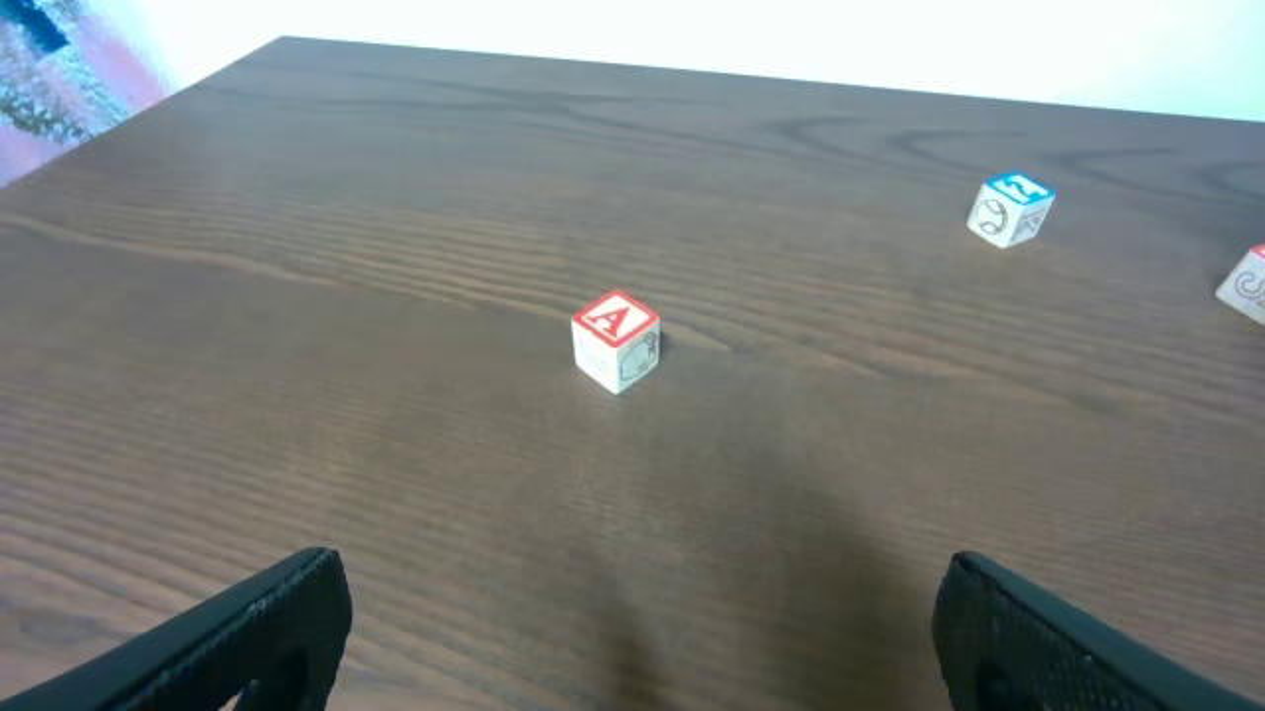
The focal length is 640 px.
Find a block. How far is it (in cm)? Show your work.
Position in the image: (617, 322)
Edges: (579, 368), (654, 312)
Apparent size = √((654 − 579)² + (368 − 312)²) = 94 px
True size ≈ 4.5 cm
Depth = focal length × true size ÷ apparent size = 640 × 4.5 ÷ 94 = 30.6 cm
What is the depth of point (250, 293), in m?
0.356
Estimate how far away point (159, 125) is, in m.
0.506
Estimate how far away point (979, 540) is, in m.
0.245
